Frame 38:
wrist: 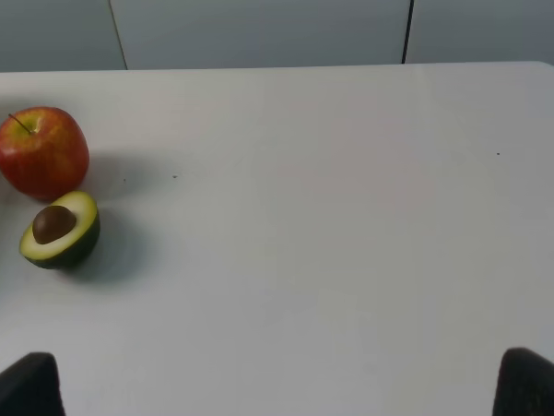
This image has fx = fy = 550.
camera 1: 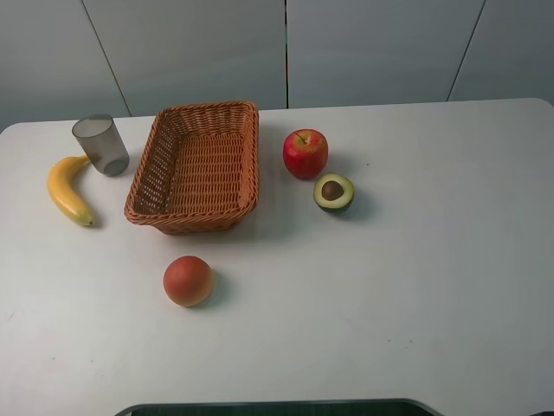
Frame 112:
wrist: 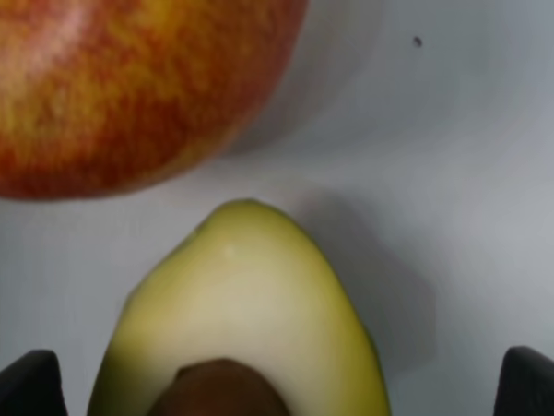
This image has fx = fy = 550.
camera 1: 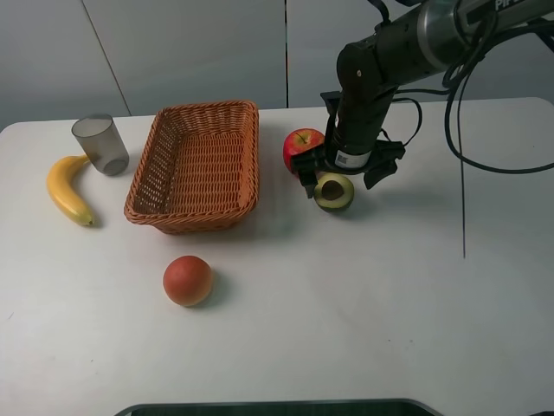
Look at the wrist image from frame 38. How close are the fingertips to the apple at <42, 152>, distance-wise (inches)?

16.9 inches.

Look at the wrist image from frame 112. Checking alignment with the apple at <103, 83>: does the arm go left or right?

Left.

